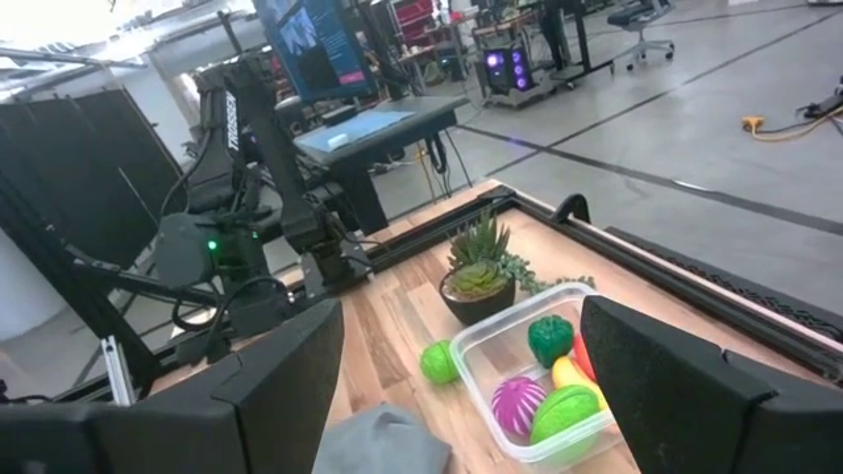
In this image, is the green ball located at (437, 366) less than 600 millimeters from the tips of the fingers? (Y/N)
Y
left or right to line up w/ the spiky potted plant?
Right
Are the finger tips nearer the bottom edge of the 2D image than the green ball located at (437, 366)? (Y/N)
N
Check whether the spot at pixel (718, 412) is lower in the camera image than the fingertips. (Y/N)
Y
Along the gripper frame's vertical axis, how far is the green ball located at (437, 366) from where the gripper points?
Down 254 millimeters
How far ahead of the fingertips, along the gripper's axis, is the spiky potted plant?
380 millimeters
